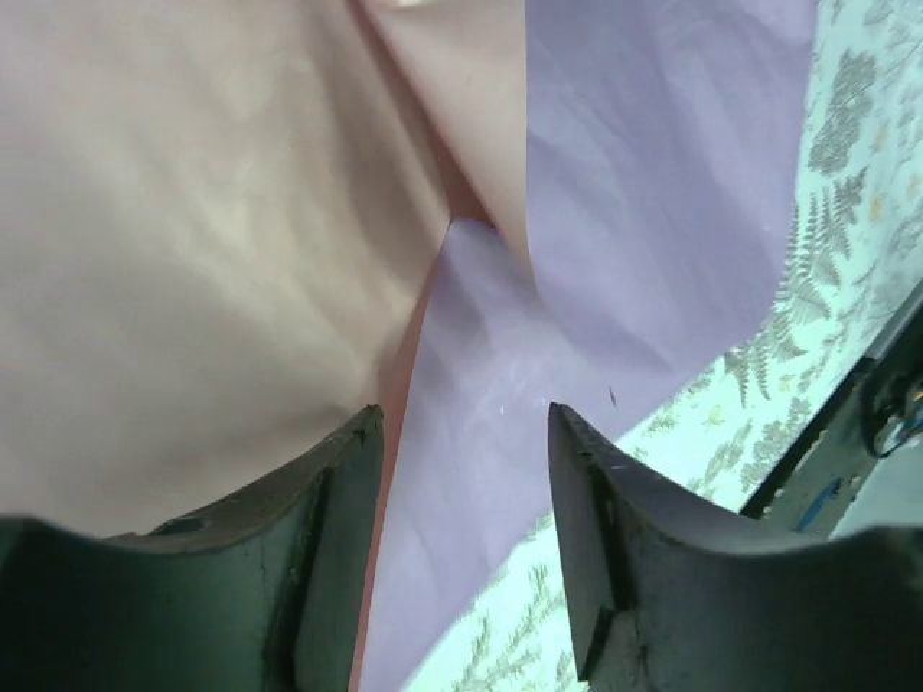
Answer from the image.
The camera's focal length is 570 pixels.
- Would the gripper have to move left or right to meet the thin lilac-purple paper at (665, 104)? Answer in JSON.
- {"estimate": "right"}
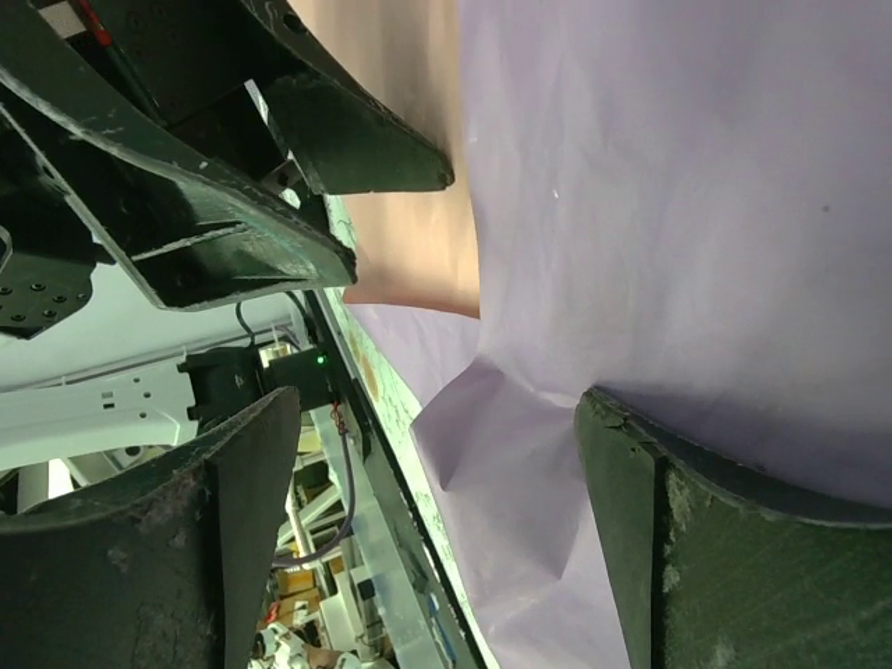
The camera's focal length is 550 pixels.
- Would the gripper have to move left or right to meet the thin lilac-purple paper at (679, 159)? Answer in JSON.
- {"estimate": "right"}
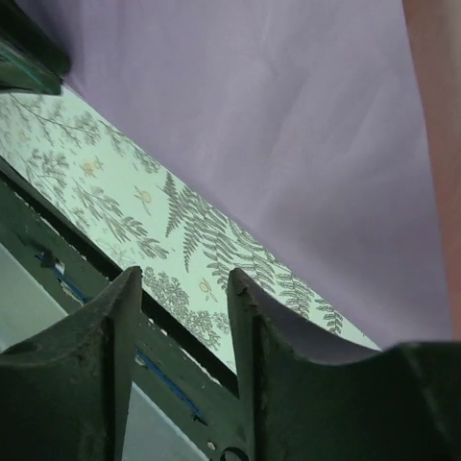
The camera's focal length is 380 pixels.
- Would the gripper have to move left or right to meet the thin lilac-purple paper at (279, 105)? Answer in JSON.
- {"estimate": "right"}
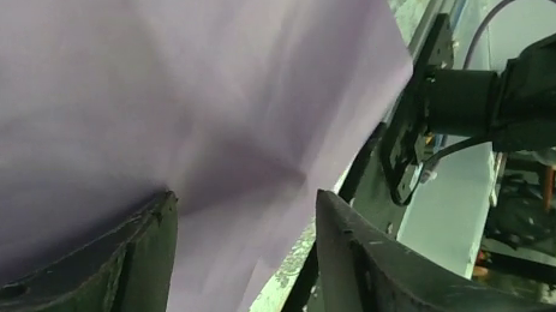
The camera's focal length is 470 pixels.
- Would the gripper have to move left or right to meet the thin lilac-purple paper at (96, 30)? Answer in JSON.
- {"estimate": "left"}
